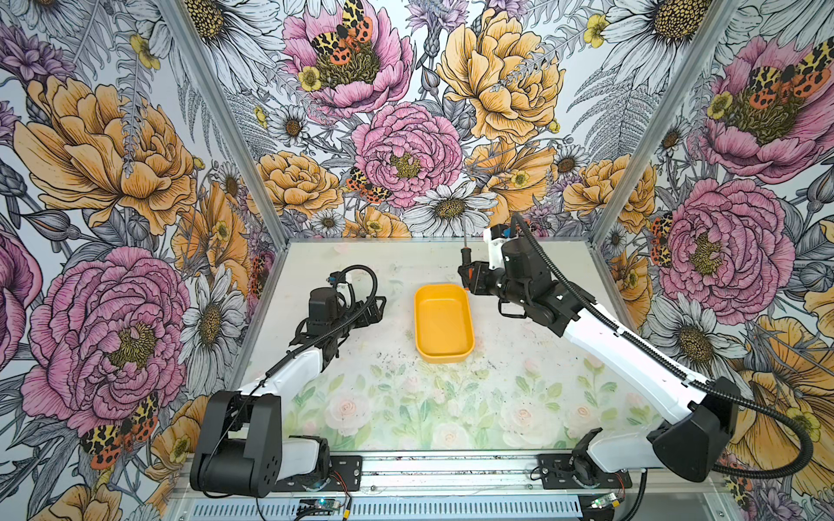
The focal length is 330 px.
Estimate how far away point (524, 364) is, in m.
0.930
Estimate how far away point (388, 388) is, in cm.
88.4
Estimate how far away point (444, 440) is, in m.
0.804
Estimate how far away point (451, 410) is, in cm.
84.4
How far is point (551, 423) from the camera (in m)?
0.828
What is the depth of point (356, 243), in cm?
125.1
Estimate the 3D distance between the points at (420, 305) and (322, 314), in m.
0.404
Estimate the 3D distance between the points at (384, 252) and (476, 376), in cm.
55.6
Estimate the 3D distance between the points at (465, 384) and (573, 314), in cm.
46.9
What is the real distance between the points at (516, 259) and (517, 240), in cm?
4.5
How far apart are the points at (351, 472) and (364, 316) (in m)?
0.353
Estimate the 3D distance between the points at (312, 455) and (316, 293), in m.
0.316
